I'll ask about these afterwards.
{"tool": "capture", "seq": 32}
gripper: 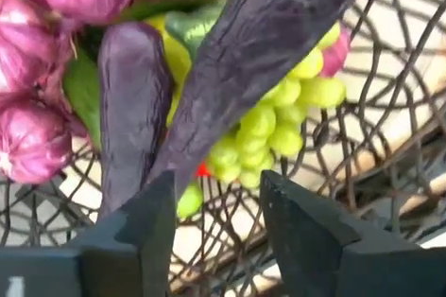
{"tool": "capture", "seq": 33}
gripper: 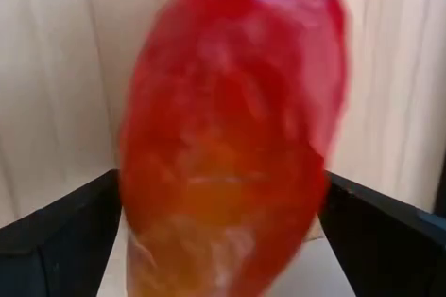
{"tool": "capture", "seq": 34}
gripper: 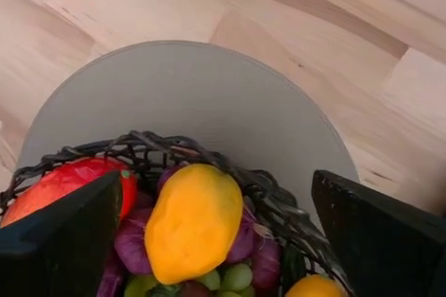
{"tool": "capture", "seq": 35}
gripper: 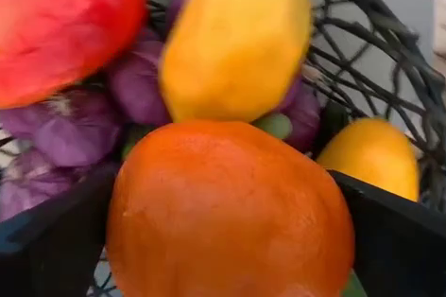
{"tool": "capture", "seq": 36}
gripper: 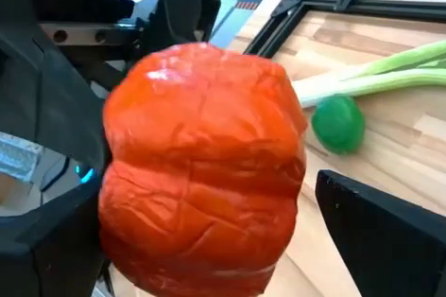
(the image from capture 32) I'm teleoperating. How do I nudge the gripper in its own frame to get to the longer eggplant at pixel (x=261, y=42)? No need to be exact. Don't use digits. one centimetre right, then five centimetres up, then one centimetre forward
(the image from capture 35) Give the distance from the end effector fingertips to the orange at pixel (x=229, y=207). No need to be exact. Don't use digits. three centimetres
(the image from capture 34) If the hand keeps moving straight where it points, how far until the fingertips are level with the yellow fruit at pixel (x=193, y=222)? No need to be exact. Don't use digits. five centimetres
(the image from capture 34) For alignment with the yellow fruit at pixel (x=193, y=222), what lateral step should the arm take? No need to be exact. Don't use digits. one centimetre left
